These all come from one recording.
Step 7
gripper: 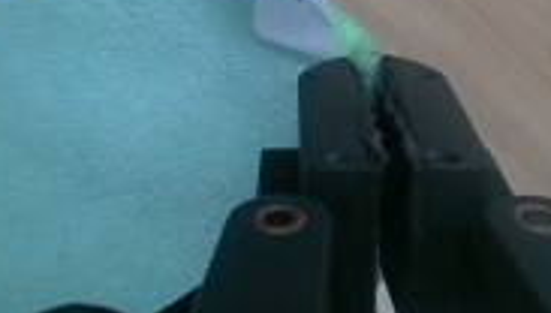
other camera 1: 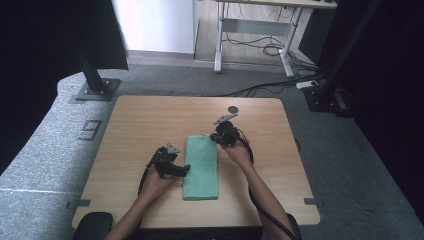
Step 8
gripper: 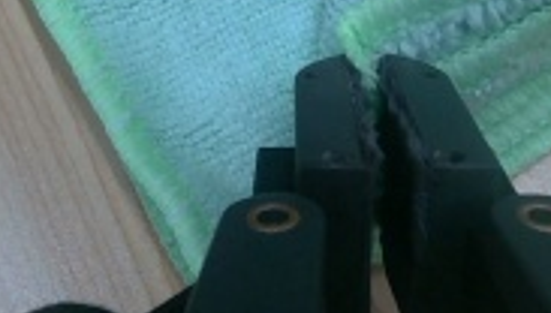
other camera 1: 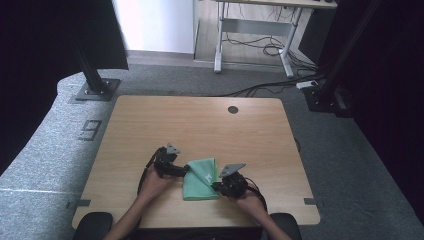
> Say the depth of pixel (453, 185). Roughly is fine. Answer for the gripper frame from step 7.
Pixel (453, 185) has a depth from the camera of 77 millimeters.
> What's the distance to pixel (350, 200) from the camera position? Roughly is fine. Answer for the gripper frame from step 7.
The range from the camera to pixel (350, 200) is 79 millimeters.
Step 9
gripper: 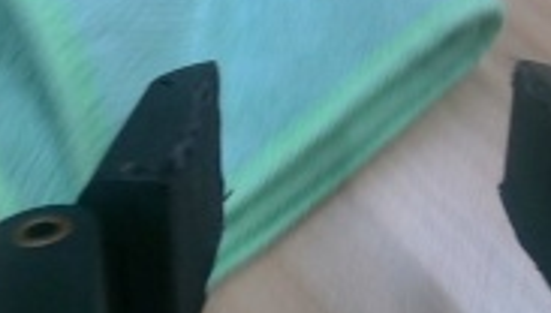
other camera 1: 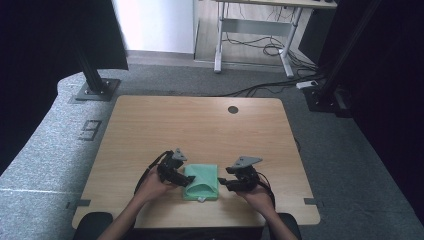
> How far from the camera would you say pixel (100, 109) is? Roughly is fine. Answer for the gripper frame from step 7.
From where the picture was taken, pixel (100, 109) is about 173 millimeters away.
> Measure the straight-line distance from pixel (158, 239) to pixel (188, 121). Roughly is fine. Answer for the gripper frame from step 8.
The distance separating pixel (158, 239) and pixel (188, 121) is roughly 23 millimeters.
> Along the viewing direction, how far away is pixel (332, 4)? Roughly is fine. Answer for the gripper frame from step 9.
Pixel (332, 4) lies at roughly 160 millimeters from the camera.
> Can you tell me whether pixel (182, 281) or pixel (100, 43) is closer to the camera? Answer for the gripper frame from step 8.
From the camera's viewpoint, the closer of pixel (182, 281) and pixel (100, 43) is pixel (182, 281).
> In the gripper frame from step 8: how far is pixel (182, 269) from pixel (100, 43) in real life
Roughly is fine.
The distance of pixel (100, 43) from pixel (182, 269) is about 51 millimeters.
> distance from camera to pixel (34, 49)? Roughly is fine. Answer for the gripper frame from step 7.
The image puts pixel (34, 49) at a depth of 180 millimeters.
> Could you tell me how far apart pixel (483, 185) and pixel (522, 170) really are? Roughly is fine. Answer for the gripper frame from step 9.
In the real scene, pixel (483, 185) and pixel (522, 170) are separated by 63 millimeters, point to point.
